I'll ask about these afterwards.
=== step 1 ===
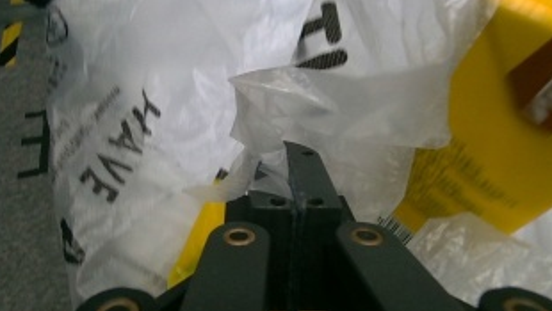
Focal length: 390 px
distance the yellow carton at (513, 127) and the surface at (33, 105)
~112.3 cm
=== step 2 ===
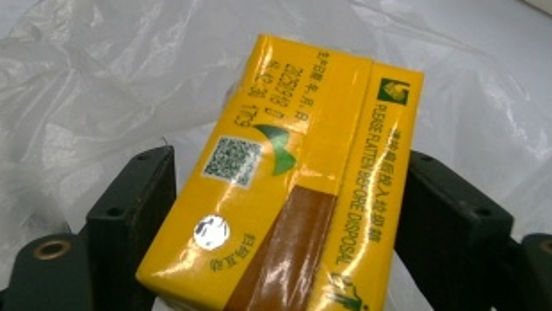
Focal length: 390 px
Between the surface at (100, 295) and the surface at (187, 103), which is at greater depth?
The surface at (187, 103)
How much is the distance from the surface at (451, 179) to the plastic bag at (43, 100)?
~20.8 cm
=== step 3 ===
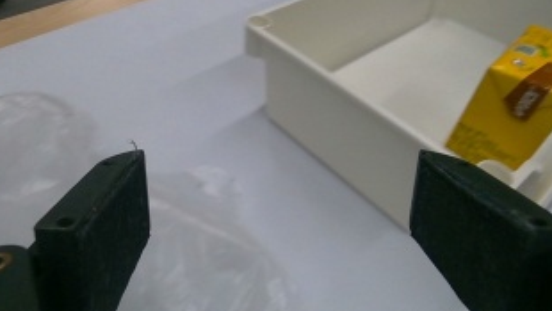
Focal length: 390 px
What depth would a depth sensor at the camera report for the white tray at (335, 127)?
~25.6 cm
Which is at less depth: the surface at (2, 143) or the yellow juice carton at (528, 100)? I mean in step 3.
The yellow juice carton at (528, 100)
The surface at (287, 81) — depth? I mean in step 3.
~26.9 cm
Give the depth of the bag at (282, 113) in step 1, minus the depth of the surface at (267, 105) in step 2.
3.0 cm
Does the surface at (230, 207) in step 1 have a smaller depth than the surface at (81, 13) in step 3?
Yep
